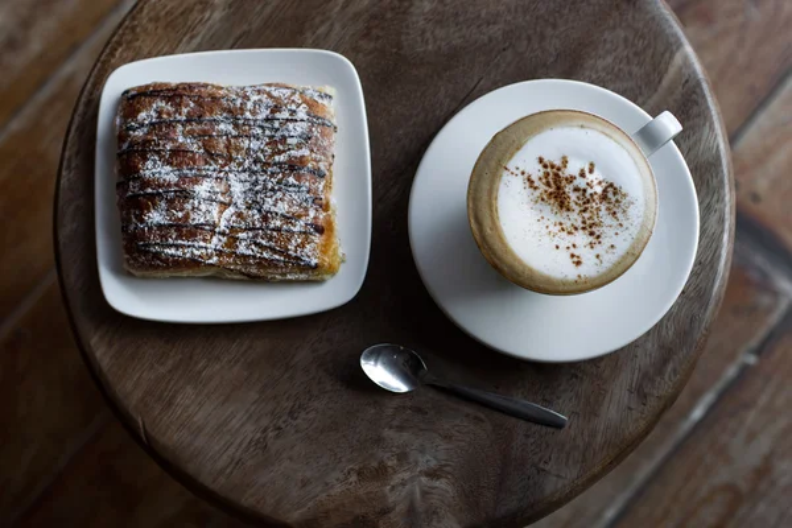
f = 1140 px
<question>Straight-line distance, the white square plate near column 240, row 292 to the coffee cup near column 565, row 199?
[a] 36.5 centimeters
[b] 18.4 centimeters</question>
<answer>[b] 18.4 centimeters</answer>
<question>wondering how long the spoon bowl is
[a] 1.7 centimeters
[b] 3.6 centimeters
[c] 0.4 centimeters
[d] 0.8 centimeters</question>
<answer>[b] 3.6 centimeters</answer>
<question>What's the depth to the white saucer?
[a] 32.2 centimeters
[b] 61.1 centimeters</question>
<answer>[b] 61.1 centimeters</answer>
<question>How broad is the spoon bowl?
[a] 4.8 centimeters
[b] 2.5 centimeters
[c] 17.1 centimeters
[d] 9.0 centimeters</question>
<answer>[b] 2.5 centimeters</answer>
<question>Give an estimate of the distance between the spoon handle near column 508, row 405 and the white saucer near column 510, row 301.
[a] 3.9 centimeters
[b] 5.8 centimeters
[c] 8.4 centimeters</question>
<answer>[b] 5.8 centimeters</answer>
